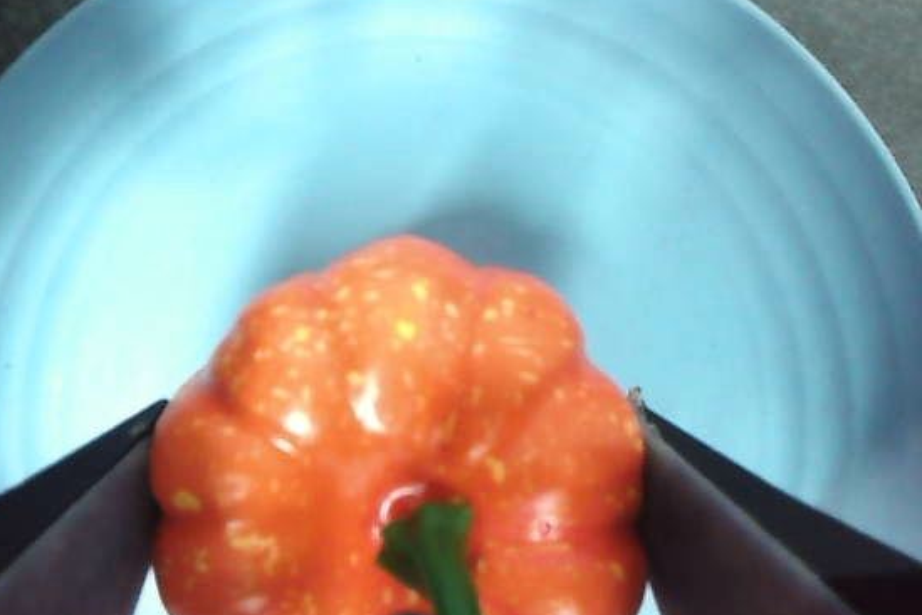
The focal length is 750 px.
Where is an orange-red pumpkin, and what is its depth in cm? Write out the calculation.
Pixel: (402, 362)
Opposite edges: (151, 458), (642, 458)
Size in pixels = 642 - 151 = 491 px
Actual size ~ 7.1 cm
Distance = focal length * actual size / size in pixels = 750 * 7.1 / 491 = 10.8 cm
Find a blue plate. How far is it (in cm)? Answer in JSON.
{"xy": [435, 76], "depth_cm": 16.2}
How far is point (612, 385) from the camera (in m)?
0.116
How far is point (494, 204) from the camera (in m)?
0.164
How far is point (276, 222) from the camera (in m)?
0.164
